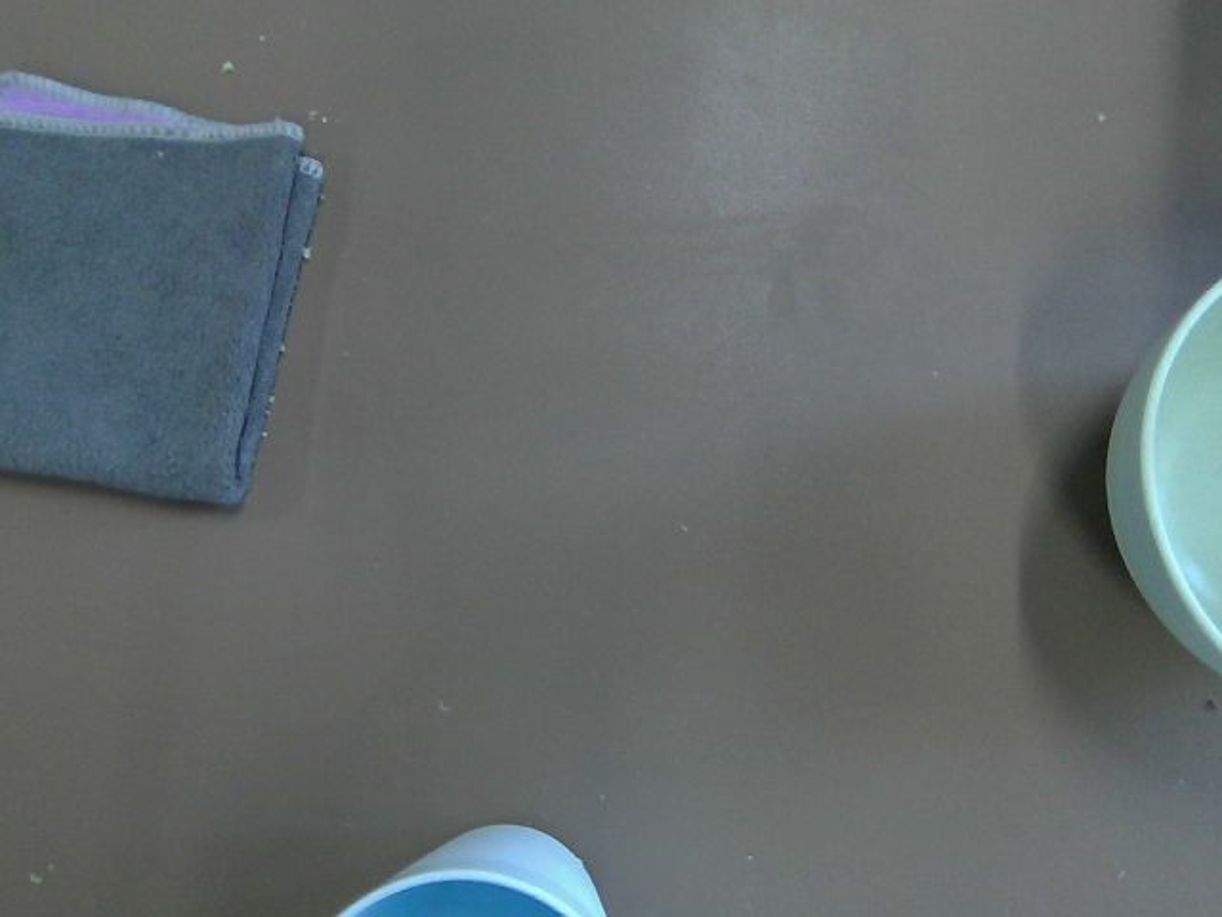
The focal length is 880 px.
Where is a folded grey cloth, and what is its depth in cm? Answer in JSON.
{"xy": [136, 289], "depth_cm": 28.2}
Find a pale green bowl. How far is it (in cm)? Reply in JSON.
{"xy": [1177, 499], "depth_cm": 27.3}
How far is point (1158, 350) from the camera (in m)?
0.235
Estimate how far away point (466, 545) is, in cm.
27.9
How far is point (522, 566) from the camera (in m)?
0.278
